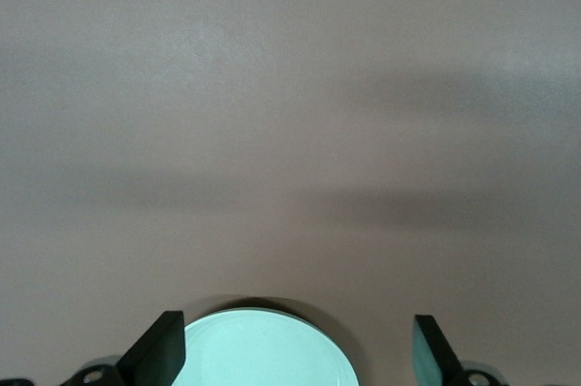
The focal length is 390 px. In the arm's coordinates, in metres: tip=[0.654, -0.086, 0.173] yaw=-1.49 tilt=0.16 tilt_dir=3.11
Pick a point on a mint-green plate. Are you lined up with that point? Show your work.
Mint-green plate: pixel (258, 364)
Where the gripper would land: (315, 207)
Offset right in the image ≈ -0.060 m
Offset up in the image ≈ -0.164 m
Image right, in the arm's axes = (cos(yaw), sin(yaw)) = (cos(-1.49), sin(-1.49)) = (0.081, -0.997)
Image up, in the arm's axes = (-sin(yaw), cos(yaw)) = (0.997, 0.081)
Move = offset right * image right + offset up * image up = -0.060 * (0.081, -0.997) + (-0.164) * (0.997, 0.081) = (-0.168, 0.047) m
Target = tip + move = (0.654, -0.086) + (-0.168, 0.047) = (0.486, -0.039) m
Distance to move = sqrt((-0.168)^2 + 0.047^2) = 0.174 m
Lined up (within 0.02 m)? 0.174 >= 0.02, so no
